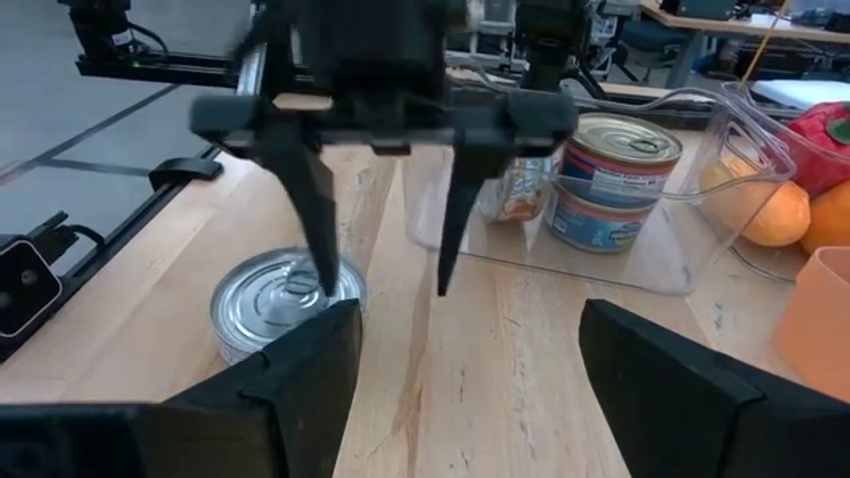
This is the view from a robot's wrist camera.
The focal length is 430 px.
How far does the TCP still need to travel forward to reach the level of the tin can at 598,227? around 21.5 centimetres
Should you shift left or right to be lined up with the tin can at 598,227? right
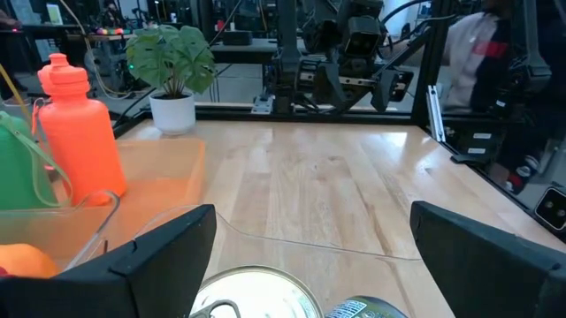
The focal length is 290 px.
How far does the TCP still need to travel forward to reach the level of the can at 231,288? around 12.6 centimetres
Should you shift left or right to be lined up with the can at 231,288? left
